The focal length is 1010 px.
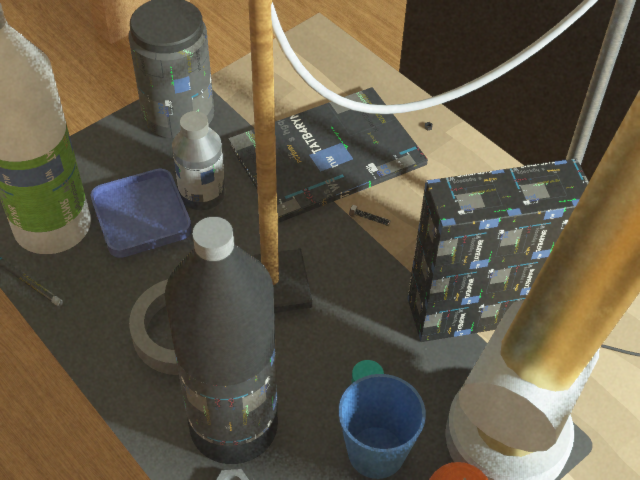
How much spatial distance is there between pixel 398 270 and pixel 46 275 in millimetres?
388

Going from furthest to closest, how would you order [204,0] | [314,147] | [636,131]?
[204,0]
[314,147]
[636,131]

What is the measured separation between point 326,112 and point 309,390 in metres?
0.38

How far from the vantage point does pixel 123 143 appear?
122.9 centimetres

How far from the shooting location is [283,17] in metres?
2.48

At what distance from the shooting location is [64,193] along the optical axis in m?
1.07

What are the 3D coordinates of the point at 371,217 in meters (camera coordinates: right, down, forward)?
(0.059, -0.026, 1.157)

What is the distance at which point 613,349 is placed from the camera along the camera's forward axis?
1062 mm

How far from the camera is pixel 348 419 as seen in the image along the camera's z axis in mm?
958

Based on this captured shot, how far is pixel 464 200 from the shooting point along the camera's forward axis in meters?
0.93

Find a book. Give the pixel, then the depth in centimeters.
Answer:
[332, 154], 121.0 centimeters

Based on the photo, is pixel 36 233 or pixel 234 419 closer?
pixel 234 419

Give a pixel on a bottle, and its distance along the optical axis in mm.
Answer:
[224,345], 804 mm

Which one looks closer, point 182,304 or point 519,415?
point 182,304

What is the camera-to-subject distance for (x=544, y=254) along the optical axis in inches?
38.51

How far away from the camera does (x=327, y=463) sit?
98.1 cm

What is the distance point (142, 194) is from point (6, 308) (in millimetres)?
895

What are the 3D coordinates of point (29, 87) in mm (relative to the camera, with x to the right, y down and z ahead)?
(-272, -143, 946)

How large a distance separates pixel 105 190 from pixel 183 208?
10.0cm
